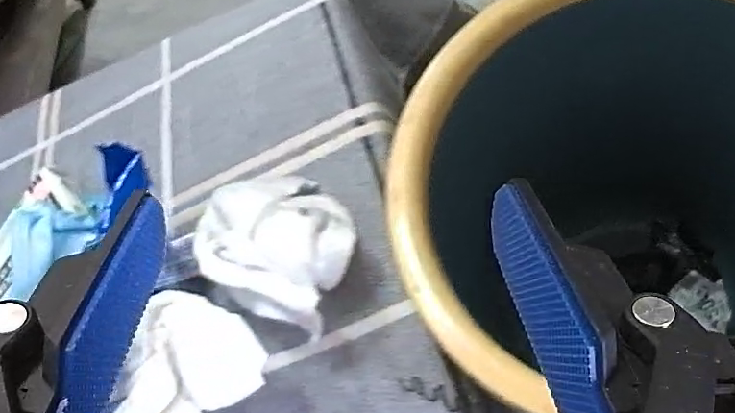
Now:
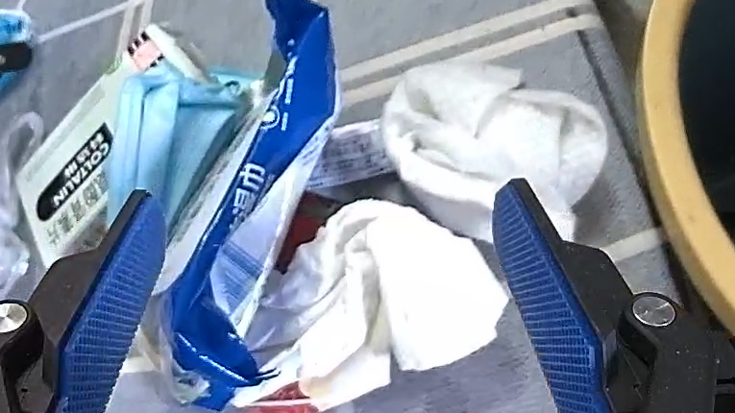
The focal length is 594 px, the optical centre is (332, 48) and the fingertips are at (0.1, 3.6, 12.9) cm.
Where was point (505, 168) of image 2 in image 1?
[271, 262]
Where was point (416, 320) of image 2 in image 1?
[200, 374]
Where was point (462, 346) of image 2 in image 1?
[233, 395]
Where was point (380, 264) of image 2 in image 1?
[172, 336]
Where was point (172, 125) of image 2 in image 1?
[50, 247]
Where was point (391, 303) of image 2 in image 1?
[181, 363]
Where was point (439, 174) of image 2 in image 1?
[226, 268]
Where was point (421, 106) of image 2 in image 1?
[219, 217]
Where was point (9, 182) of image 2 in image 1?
out of view
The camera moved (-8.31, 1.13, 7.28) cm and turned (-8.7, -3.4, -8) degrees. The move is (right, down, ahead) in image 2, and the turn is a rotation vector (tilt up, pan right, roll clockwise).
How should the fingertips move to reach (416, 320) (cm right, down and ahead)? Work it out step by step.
In image 1: (200, 374)
Lens distortion: too large to triangulate
Estimated depth: about 16.5 cm
Right of the camera: about 2.6 cm
Down from the camera: about 8.2 cm
From the fingertips = (right, down, depth) - fingertips = (2.6, 8.2, 16.5) - (0.1, 3.6, 12.9) = (2.5, 4.6, 3.6) cm
Between the fingers? no
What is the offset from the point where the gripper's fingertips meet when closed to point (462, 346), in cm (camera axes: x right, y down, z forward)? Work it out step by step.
In image 1: (233, 395)
Lens distortion: too large to triangulate
Estimated depth: about 16.2 cm
Right of the camera: about 4.0 cm
Down from the camera: about 9.1 cm
From the fingertips = (right, down, depth) - fingertips = (4.0, 9.1, 16.2) - (0.1, 3.6, 12.9) = (3.9, 5.5, 3.3) cm
Between the fingers? no
